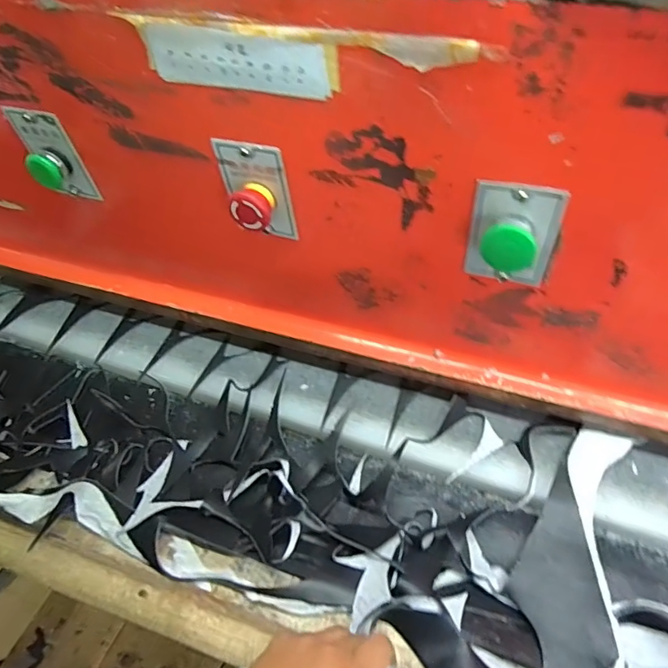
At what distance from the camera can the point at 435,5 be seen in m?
0.28

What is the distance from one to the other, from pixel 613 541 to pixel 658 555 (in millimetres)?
42

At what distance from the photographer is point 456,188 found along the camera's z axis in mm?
366

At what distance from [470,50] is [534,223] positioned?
0.13m

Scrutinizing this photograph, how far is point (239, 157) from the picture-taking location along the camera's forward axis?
0.42 metres

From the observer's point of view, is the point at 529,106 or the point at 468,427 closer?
the point at 529,106

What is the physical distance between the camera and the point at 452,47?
0.29m

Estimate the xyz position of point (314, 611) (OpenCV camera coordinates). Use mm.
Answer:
(-16, 252, 447)

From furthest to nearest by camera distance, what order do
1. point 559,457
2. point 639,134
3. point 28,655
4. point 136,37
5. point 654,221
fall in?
point 28,655, point 559,457, point 136,37, point 654,221, point 639,134

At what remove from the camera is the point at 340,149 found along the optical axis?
37.7cm

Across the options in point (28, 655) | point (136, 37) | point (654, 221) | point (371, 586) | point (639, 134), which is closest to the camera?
point (639, 134)

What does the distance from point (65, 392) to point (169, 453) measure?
18.9 centimetres

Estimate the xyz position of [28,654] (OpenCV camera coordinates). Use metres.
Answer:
(-0.717, 0.763, 1.201)

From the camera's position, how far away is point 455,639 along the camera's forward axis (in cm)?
41.9

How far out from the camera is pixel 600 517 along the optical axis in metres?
0.46

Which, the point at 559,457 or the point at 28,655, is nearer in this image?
the point at 559,457

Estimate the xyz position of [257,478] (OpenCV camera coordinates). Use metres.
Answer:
(-0.080, 0.156, 0.539)

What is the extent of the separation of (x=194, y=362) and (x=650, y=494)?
50.2cm

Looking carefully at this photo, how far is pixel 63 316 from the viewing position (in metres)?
0.69

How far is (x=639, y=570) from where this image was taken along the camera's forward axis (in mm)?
456

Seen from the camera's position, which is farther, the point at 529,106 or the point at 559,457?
the point at 559,457

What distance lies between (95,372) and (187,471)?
195mm

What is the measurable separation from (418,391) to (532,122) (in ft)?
1.03
